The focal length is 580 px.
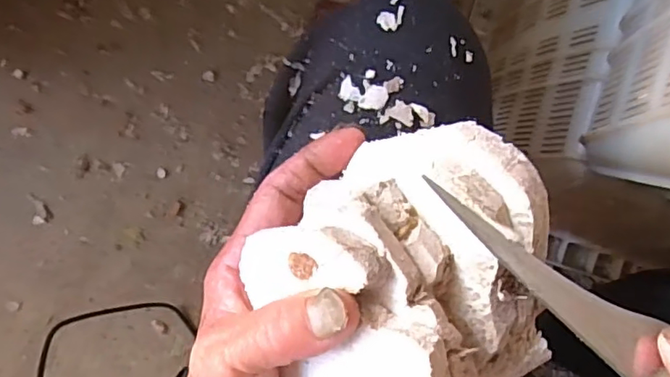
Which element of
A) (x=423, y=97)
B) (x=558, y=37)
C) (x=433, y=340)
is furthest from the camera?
(x=558, y=37)

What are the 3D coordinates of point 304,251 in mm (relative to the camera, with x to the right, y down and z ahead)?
(-9, 22, 200)

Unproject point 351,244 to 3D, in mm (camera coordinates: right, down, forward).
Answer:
(6, 19, 193)

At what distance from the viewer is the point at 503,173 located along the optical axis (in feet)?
0.651

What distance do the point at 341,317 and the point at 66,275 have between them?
0.567 metres

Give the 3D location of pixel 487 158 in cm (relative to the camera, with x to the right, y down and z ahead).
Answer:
(5.5, -1.1, 20.0)

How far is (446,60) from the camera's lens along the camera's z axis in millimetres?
264

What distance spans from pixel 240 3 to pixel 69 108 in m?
0.220

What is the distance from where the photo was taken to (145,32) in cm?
68.3

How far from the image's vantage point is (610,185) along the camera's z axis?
0.421m

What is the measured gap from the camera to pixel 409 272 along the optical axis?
0.197 meters

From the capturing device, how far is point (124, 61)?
684 mm

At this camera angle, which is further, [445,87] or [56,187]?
[56,187]

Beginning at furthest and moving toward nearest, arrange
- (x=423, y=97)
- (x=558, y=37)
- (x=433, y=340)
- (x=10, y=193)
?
(x=10, y=193) → (x=558, y=37) → (x=423, y=97) → (x=433, y=340)

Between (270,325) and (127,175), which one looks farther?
(127,175)

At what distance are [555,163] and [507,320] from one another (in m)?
0.271

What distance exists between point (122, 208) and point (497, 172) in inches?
21.69

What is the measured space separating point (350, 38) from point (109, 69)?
0.483 meters

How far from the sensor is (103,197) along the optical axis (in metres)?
0.669

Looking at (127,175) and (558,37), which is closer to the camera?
(558,37)

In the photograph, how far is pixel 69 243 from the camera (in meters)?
0.672

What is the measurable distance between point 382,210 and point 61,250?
1.854 ft

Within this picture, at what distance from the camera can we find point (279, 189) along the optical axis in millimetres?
244
